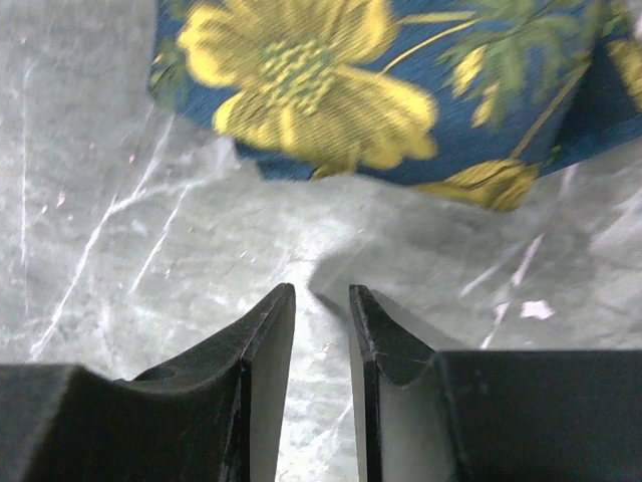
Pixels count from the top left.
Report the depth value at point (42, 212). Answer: Close to 21.3 cm.
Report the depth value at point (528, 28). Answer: Close to 7.1 cm.
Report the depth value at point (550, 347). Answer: Close to 13.5 cm.
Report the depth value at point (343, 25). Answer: Close to 7.4 cm.
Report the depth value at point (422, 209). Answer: Close to 14.0 cm.
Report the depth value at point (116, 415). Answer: Close to 4.0 cm.
